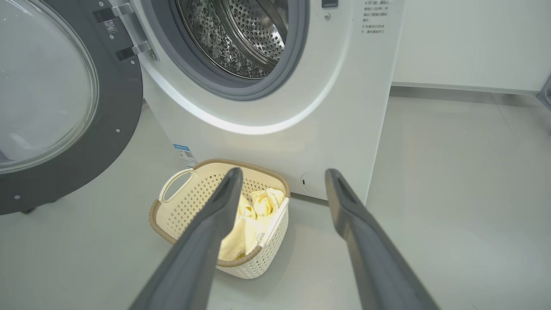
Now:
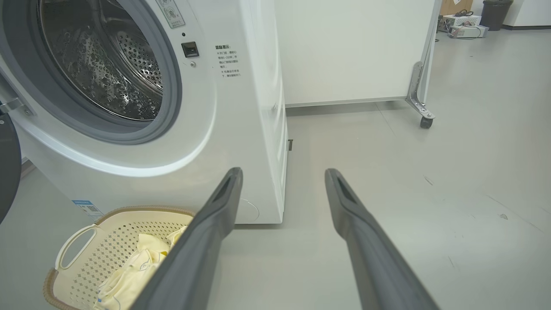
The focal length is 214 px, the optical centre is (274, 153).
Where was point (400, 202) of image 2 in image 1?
[512, 217]
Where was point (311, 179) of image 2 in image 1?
[400, 169]
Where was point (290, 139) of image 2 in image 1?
hidden
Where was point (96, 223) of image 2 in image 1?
[194, 168]
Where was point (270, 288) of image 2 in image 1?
[344, 269]
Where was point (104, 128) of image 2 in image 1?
[215, 80]
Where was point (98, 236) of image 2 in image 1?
[194, 180]
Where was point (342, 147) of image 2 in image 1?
[442, 140]
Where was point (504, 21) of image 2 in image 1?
out of view
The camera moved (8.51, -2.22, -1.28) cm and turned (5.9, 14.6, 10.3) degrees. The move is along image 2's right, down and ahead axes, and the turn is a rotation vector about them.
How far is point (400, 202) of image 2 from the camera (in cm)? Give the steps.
In image 1: (512, 217)
Lens distortion: too large to triangulate
Depth ≈ 58.2 cm
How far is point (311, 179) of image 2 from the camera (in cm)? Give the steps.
In image 1: (400, 169)
Lens distortion: small
Corrected for the turn = (400, 169) rotated by (-5.9, -14.6, -10.3) degrees = (338, 172)
Parallax in x = 338 − 311 = 27 px
Pixels from centre = 338 − 274 = 64 px
Depth = (focal length × move right − pixels from centre × move ahead) ÷ parallax = (214 × 8.51 − 64 × (-1.28)) ÷ 27 = (1821.14 − (-81.92)) ÷ 27 = 1903.06 ÷ 27 = 70.5 cm
